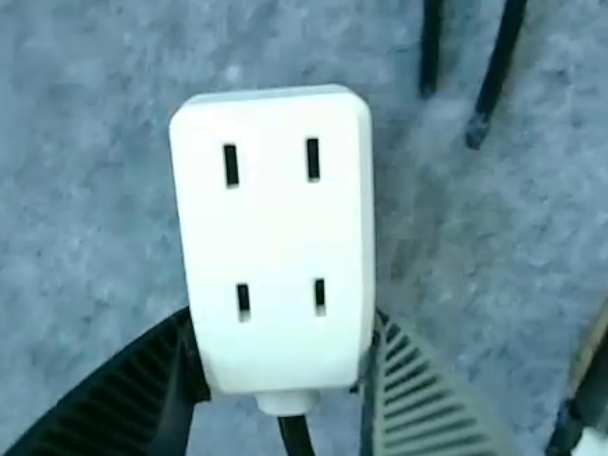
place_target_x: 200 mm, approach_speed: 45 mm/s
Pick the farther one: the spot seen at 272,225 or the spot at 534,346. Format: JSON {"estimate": "spot at 534,346"}
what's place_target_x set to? 200 mm
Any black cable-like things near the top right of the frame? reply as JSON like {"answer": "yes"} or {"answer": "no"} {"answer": "yes"}
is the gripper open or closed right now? partly open, around the white block
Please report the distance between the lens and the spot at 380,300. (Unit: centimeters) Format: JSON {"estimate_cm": 14.2}
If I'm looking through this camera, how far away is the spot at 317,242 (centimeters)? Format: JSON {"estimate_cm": 10.8}
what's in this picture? A white two-outlet power block with a dark cord sits between ribbed gripper fingers over a mottled grey surface, with two thin black cable-like pieces at the top right.
